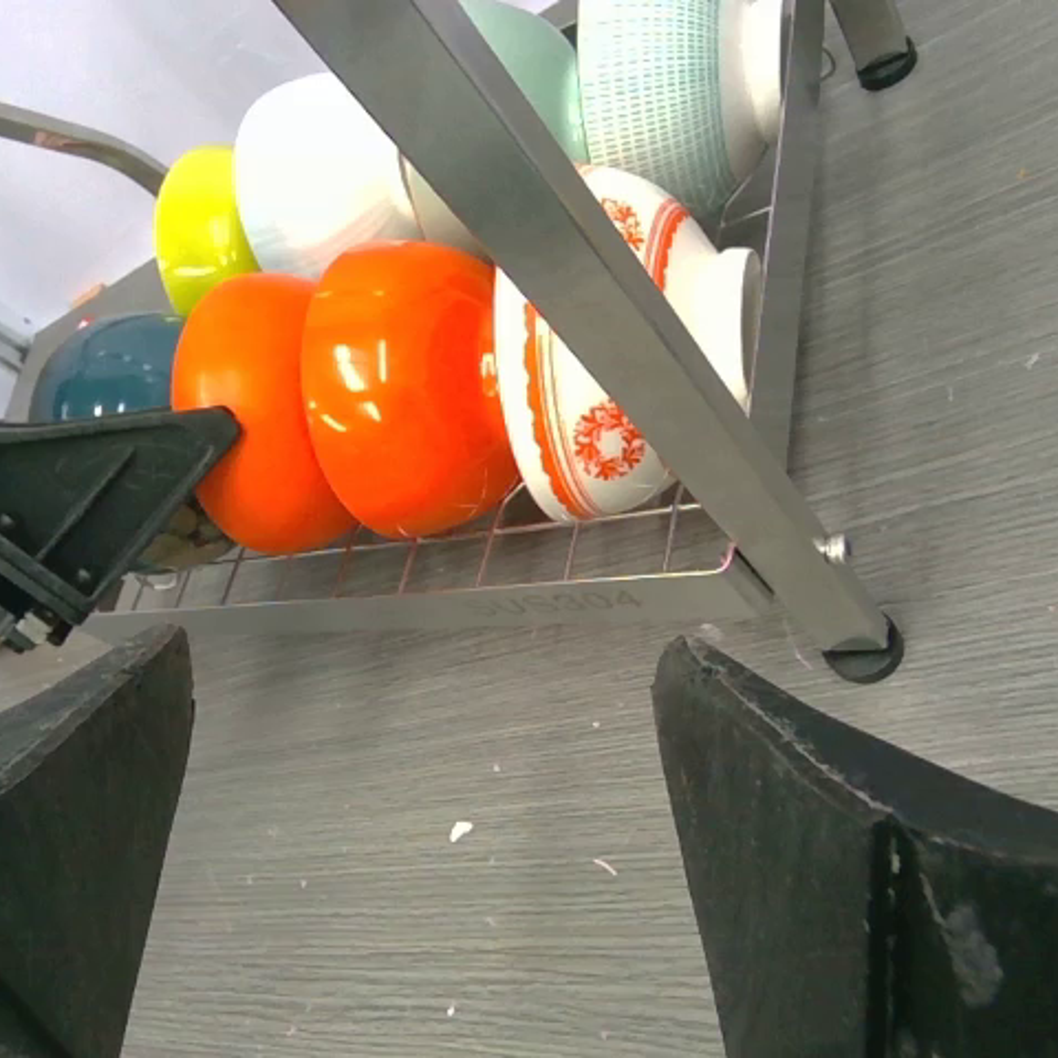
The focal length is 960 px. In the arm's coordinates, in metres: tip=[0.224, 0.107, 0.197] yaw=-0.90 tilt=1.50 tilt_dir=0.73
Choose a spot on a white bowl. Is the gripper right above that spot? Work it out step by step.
White bowl: pixel (318, 177)
Spot straight below the gripper: (836, 898)
Error right in the picture: about -0.103 m
Error up in the picture: about 0.279 m
Picture right, in the arm's axes = (cos(yaw), sin(yaw)) = (cos(-0.90), sin(-0.90)) = (0.622, -0.783)
Picture up, in the arm's axes = (-sin(yaw), cos(yaw)) = (0.783, 0.622)
Move = error right * picture right + error up * picture up = -0.103 * (0.622, -0.783) + 0.279 * (0.783, 0.622) = (0.154, 0.254) m
Target = tip + move = (0.224, 0.107) + (0.154, 0.254) = (0.378, 0.361) m
Length of the move = sqrt(0.154^2 + 0.254^2) = 0.297 m
Lined up (within 0.02 m)? 0.297 >= 0.02, so no
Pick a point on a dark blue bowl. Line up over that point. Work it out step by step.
Dark blue bowl: pixel (104, 375)
Spot straight below the gripper: (836, 898)
Error right in the picture: about -0.205 m
Error up in the picture: about 0.213 m
Picture right, in the arm's axes = (cos(yaw), sin(yaw)) = (cos(-0.90), sin(-0.90)) = (0.622, -0.783)
Picture up, in the arm's axes = (-sin(yaw), cos(yaw)) = (0.783, 0.622)
Move = error right * picture right + error up * picture up = -0.205 * (0.622, -0.783) + 0.213 * (0.783, 0.622) = (0.039, 0.293) m
Target = tip + move = (0.224, 0.107) + (0.039, 0.293) = (0.263, 0.400) m
Length of the move = sqrt(0.039^2 + 0.293^2) = 0.296 m
Lined up before moving (within 0.02 m)? 0.296 >= 0.02, so no
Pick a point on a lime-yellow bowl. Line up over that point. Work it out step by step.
Lime-yellow bowl: pixel (201, 247)
Spot straight below the gripper: (836, 898)
Error right in the picture: about -0.180 m
Error up in the picture: about 0.294 m
Picture right, in the arm's axes = (cos(yaw), sin(yaw)) = (cos(-0.90), sin(-0.90)) = (0.622, -0.783)
Picture up, in the arm's axes = (-sin(yaw), cos(yaw)) = (0.783, 0.622)
Move = error right * picture right + error up * picture up = -0.180 * (0.622, -0.783) + 0.294 * (0.783, 0.622) = (0.118, 0.324) m
Target = tip + move = (0.224, 0.107) + (0.118, 0.324) = (0.342, 0.431) m
Length of the move = sqrt(0.118^2 + 0.324^2) = 0.345 m
Lined up before moving (within 0.02 m)? 0.345 >= 0.02, so no
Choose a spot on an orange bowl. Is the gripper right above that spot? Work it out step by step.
Orange bowl: pixel (408, 435)
Spot straight below the gripper: (836, 898)
Error right in the picture: about -0.070 m
Error up in the picture: about 0.134 m
Picture right, in the arm's axes = (cos(yaw), sin(yaw)) = (cos(-0.90), sin(-0.90)) = (0.622, -0.783)
Picture up, in the arm's axes = (-sin(yaw), cos(yaw)) = (0.783, 0.622)
Move = error right * picture right + error up * picture up = -0.070 * (0.622, -0.783) + 0.134 * (0.783, 0.622) = (0.061, 0.138) m
Target = tip + move = (0.224, 0.107) + (0.061, 0.138) = (0.285, 0.245) m
Length of the move = sqrt(0.061^2 + 0.138^2) = 0.151 m
Lined up (within 0.02 m)? 0.151 >= 0.02, so no
